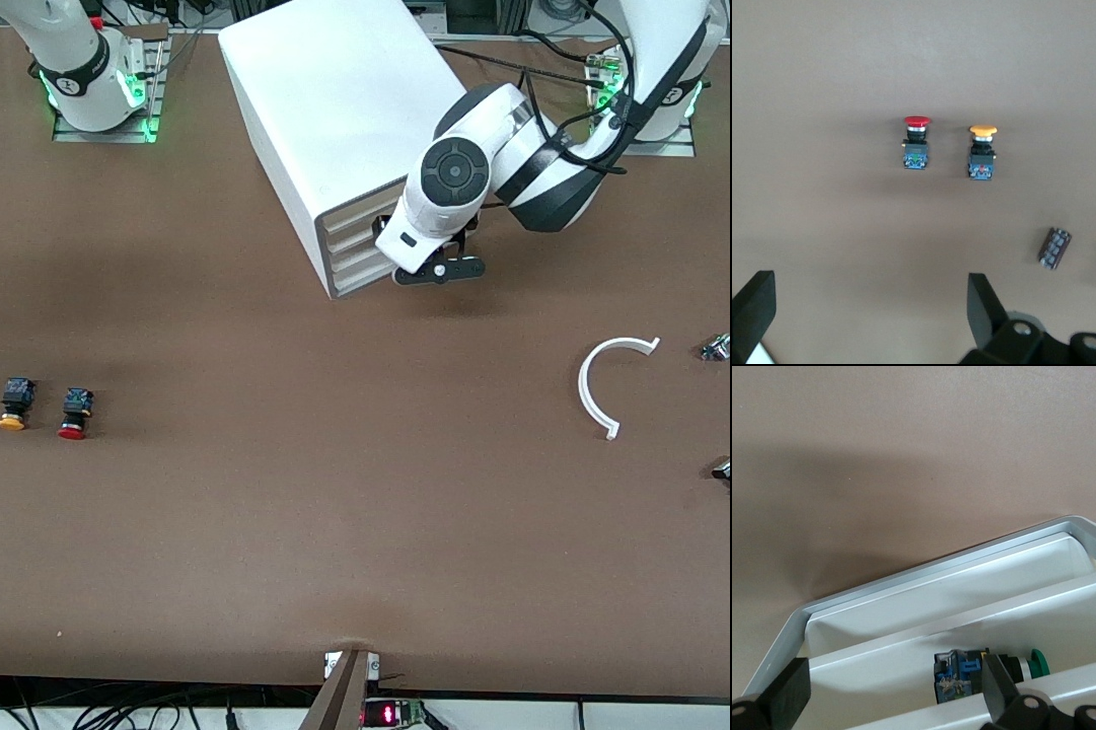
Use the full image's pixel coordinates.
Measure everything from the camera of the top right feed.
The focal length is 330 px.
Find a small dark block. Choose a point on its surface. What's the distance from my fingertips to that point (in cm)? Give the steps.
Where the fingertips would meet: at (874, 281), depth: about 16.4 cm
Small dark block: at (1053, 248), depth: about 52.1 cm
Ahead = object depth - fingertip depth = 52.1 - 16.4 = 35.7 cm
Right of the fingertips: about 26.3 cm
Down from the fingertips: about 7.8 cm
Distance = sqrt(ahead^2 + right^2 + down^2) = sqrt(35.7^2 + 26.3^2 + 7.8^2) = 45.0 cm
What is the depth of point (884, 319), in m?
0.610
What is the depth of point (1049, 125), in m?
0.497
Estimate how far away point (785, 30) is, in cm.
50.1
